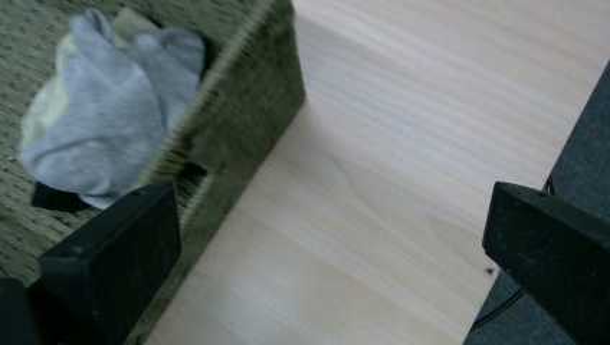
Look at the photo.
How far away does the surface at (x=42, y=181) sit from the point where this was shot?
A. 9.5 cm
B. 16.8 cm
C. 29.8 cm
B

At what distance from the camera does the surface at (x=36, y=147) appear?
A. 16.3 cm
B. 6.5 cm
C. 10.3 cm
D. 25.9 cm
A

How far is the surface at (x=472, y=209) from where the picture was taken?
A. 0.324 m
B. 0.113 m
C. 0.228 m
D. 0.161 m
C

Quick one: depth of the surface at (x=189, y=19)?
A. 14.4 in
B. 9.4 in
B

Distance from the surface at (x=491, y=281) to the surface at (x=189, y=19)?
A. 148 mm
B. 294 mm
B

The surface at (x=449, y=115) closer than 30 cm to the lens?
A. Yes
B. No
A

